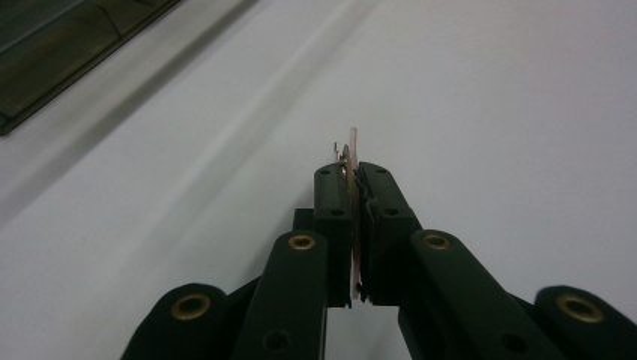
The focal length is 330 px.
How long would a straight line from point column 448, row 101 to point column 245, row 281 be? Report lengths in mm. No need to be exact. Just the number. 132
How long would a straight line from point column 523, row 50 to point column 552, row 60 be? Report lengths in mm. No need to be exact. Just the number. 16
How long would a straight line from point column 400, row 30 to point column 552, row 222 be? Report lengths in mm. No need to be exact. Just the number. 133
What's the range from the camera to point column 245, row 281? Report lengths in mm. No need to be exact. Just the number. 124
